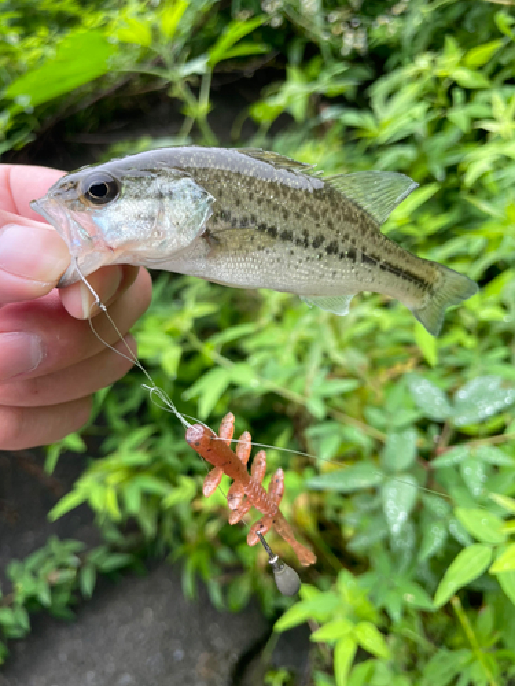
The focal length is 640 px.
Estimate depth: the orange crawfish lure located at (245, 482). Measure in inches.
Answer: 7 in
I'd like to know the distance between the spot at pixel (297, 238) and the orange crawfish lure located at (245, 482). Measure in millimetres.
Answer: 93 mm
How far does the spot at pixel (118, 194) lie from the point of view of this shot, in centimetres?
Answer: 22 cm
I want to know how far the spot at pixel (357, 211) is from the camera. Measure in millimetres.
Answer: 240 mm
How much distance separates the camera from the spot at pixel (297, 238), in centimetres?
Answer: 23 cm
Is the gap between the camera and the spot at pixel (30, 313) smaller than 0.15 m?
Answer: No
